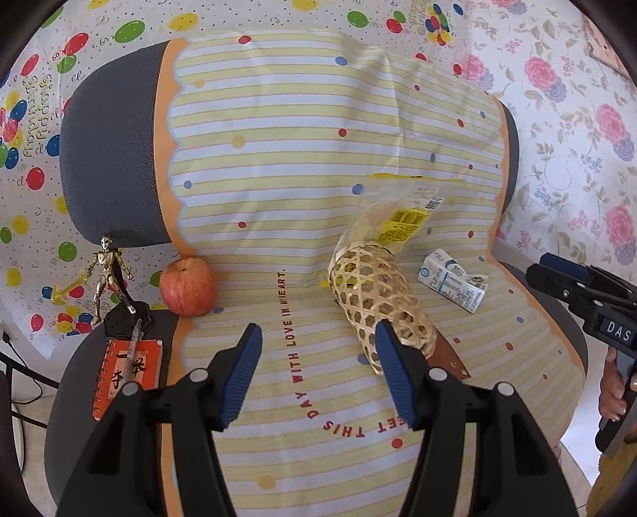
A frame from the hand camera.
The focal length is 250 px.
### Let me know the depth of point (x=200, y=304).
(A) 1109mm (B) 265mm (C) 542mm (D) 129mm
(B) 265mm

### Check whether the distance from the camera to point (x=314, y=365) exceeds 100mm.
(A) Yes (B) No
(A) Yes

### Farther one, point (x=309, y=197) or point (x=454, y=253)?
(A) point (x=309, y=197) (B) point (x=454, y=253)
(B) point (x=454, y=253)

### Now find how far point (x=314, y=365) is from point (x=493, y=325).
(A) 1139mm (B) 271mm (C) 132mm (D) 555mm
(B) 271mm

